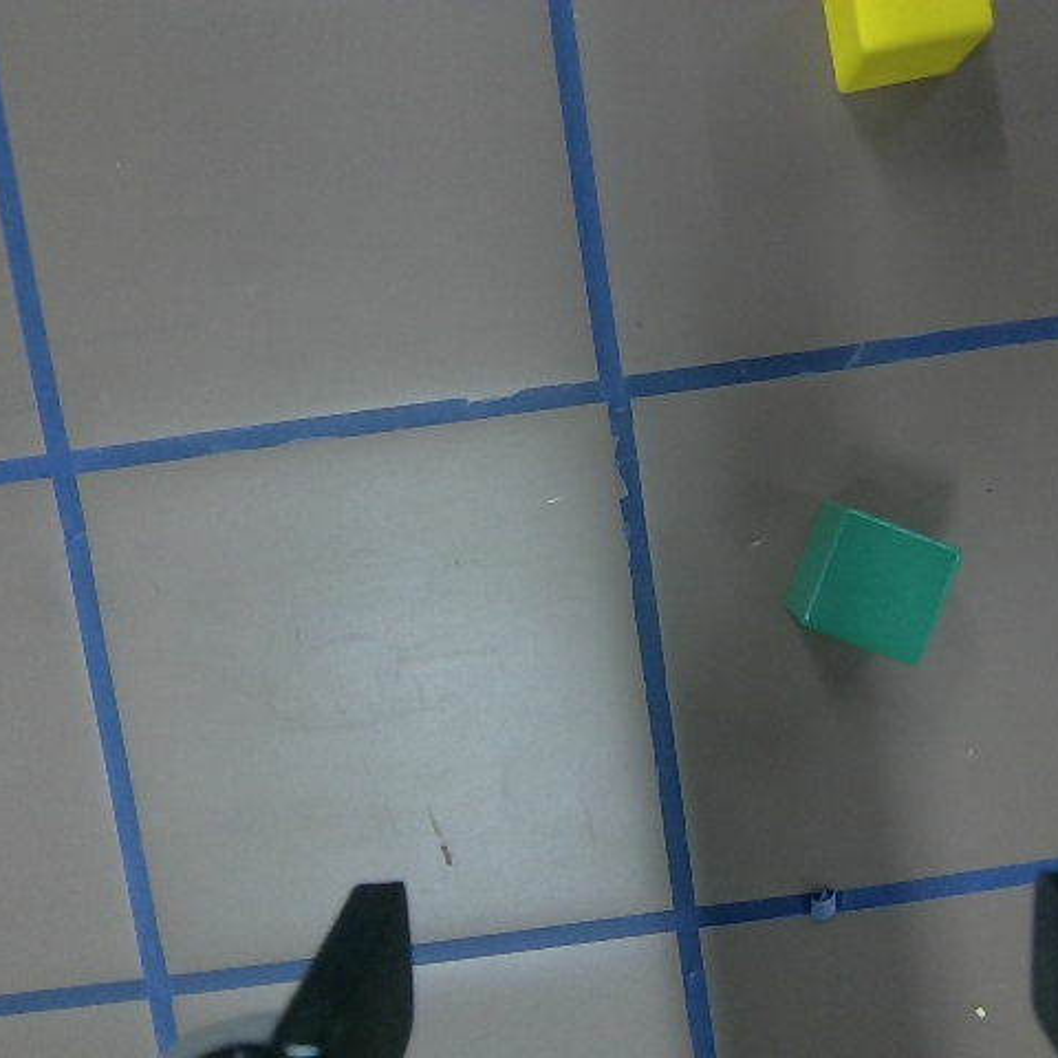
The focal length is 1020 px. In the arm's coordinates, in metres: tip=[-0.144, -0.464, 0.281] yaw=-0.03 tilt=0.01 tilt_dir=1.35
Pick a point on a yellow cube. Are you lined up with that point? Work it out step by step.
Yellow cube: at (884, 42)
Where the gripper would land: (662, 601)
Gap right in the image ≈ 0.083 m
Gap up in the image ≈ 0.217 m
Image right, in the arm's axes = (cos(yaw), sin(yaw)) = (cos(-0.03), sin(-0.03)) = (1.000, -0.030)
Image up, in the arm's axes = (-sin(yaw), cos(yaw)) = (0.030, 1.000)
Move = gap right × image right + gap up × image up = 0.083 × (1.000, -0.030) + 0.217 × (0.030, 1.000) = (0.090, 0.215) m
New position = tip + move = (-0.144, -0.464) + (0.090, 0.215) = (-0.054, -0.249) m
Length of the move = √(0.090² + 0.215²) = 0.233 m
Lined up (within 0.02 m)? 0.233 ≥ 0.02, so no
